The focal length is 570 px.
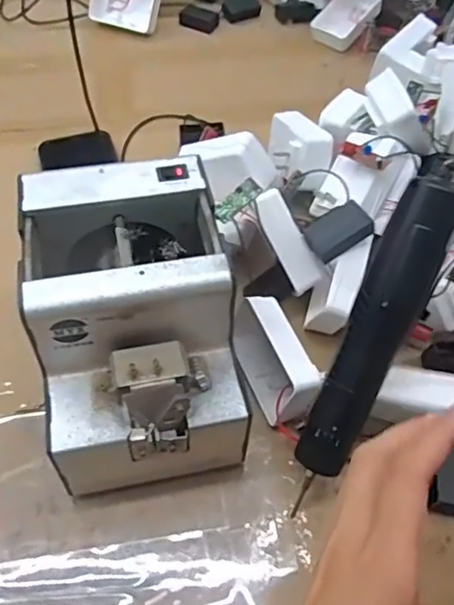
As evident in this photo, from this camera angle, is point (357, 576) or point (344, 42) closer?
point (357, 576)

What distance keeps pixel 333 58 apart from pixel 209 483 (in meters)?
0.582

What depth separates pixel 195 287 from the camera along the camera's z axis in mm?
340

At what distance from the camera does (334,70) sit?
74.1 cm

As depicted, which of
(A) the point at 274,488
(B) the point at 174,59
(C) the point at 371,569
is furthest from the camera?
(B) the point at 174,59

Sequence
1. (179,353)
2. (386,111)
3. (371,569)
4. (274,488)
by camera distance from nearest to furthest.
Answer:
(371,569) < (179,353) < (274,488) < (386,111)

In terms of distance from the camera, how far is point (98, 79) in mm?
724

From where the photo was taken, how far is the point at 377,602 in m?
0.231

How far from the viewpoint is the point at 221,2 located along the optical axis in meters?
0.820

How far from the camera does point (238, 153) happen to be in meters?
0.492

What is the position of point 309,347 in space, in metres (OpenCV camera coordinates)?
(0.070, 0.039, 0.486)

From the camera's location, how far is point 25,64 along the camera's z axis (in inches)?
28.18

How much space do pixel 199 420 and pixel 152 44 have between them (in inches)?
23.03

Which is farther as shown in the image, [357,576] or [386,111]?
[386,111]

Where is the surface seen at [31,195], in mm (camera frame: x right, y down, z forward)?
(-127, -69, 370)

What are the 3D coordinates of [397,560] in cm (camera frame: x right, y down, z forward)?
(7.0, 10.6, 23.6)

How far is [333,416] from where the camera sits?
0.366 m

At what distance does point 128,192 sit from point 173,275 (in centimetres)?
8.0

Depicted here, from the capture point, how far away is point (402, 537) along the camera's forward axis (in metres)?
0.239

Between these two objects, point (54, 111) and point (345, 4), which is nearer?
point (54, 111)

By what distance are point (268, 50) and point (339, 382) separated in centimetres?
55.3

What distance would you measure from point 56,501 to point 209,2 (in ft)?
2.359
